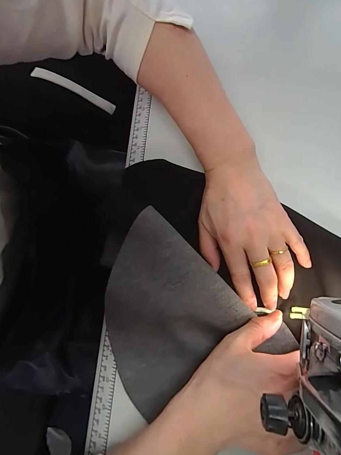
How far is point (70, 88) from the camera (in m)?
0.491
